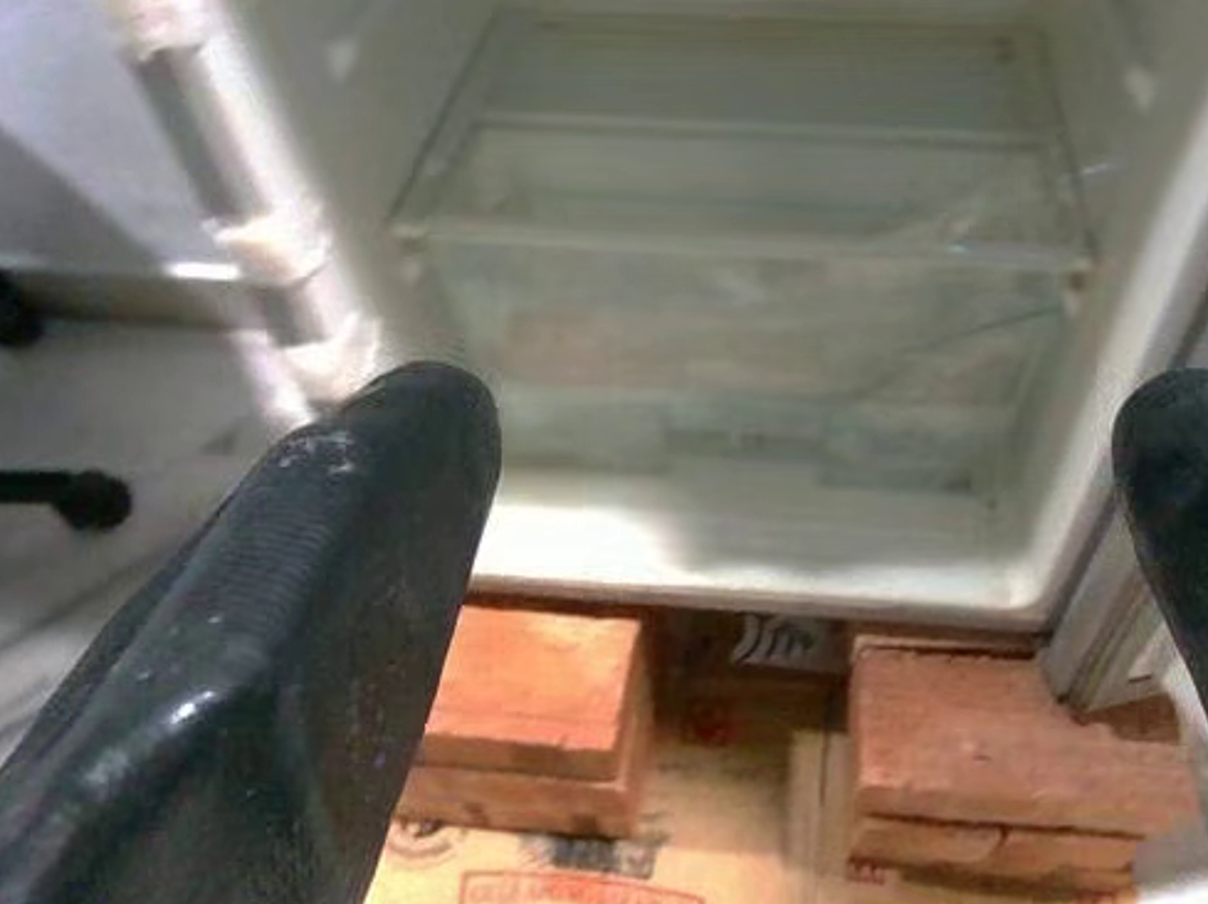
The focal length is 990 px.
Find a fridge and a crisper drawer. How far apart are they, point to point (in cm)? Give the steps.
Fridge: at (458, 109), depth ≈ 61.4 cm
Crisper drawer: at (880, 374), depth ≈ 61.6 cm
Offset across the image ≈ 30.9 cm
Depth offset = 61.6 - 61.4 = 0.2 cm
Total distance = sqrt(offset across the image^2 + depth offset^2) = sqrt(30.9^2 + 0.2^2) = 30.9 cm
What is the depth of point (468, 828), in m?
0.755
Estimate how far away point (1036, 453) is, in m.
0.624
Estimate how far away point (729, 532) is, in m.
0.668
